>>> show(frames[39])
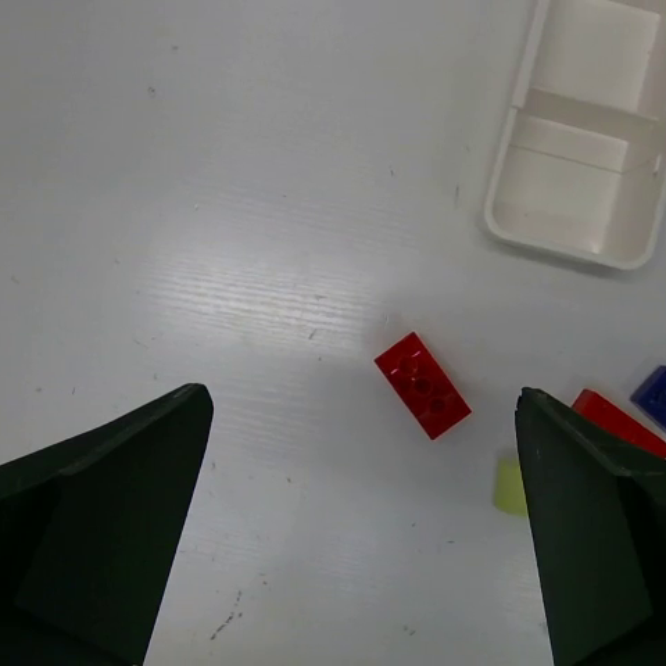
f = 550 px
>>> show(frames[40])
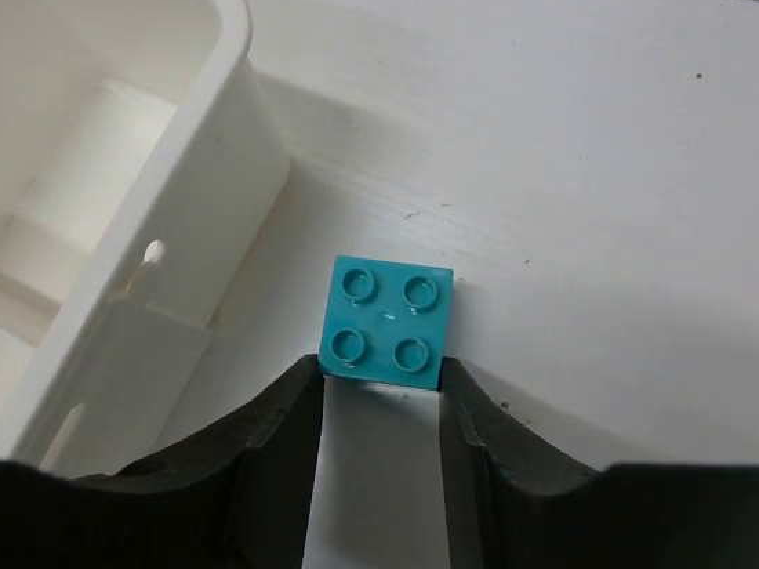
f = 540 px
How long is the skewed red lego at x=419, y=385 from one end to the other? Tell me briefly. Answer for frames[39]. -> About 6.3 cm, I think.
